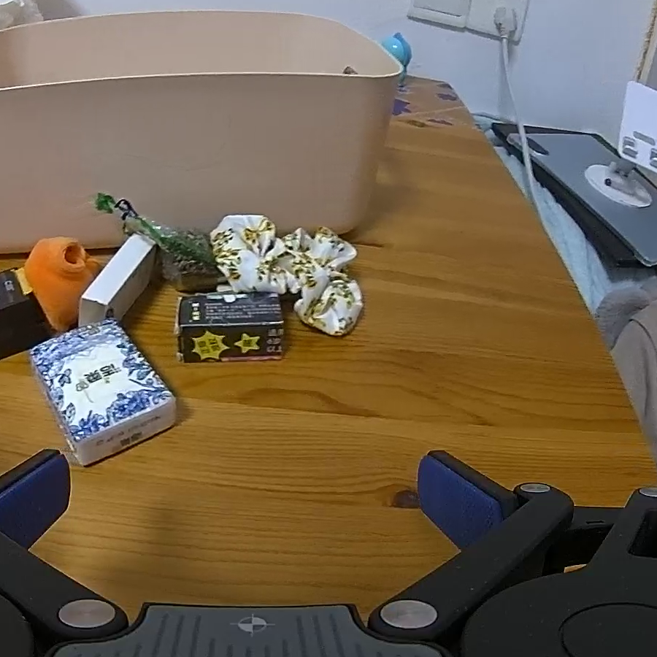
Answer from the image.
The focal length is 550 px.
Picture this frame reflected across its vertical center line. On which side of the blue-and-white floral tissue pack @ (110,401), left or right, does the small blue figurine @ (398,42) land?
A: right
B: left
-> B: left
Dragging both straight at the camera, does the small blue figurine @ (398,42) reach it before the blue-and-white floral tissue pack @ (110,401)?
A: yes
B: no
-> B: no
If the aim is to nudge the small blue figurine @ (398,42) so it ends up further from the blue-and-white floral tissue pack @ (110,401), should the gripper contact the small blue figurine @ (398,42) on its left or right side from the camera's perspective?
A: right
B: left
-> B: left
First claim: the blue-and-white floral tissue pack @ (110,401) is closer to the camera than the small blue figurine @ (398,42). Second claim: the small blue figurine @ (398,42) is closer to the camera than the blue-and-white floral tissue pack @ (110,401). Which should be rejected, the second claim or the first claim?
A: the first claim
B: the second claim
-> B: the second claim
